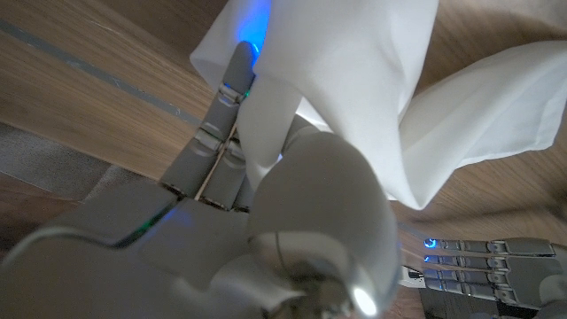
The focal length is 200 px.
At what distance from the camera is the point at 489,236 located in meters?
0.414

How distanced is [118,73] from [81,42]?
0.117ft

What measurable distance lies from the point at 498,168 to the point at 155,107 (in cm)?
45.6

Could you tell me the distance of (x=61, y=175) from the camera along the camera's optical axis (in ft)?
1.262

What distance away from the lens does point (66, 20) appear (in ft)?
0.617

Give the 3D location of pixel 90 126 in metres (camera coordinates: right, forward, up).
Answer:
(-0.307, 0.320, 0.057)

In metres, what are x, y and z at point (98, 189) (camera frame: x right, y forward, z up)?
(-0.366, 0.398, -0.046)

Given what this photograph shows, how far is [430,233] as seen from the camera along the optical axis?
44.9 centimetres

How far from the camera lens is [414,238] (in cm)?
49.0

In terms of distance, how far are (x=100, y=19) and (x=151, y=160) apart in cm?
24.4

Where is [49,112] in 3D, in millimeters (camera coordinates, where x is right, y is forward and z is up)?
(-361, 308, 76)

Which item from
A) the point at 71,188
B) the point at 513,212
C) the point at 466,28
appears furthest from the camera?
the point at 71,188

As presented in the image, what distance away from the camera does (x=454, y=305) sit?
1341mm

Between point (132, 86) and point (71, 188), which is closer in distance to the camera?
point (132, 86)

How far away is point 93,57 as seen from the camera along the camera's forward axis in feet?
0.707

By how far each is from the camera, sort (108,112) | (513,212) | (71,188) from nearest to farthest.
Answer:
(108,112) < (513,212) < (71,188)

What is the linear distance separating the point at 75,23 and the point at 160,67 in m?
0.077

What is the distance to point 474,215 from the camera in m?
0.357

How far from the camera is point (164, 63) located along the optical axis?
0.208 meters

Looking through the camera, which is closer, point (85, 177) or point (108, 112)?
point (108, 112)

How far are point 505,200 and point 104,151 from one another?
0.701 metres

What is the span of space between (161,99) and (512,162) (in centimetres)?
44.3
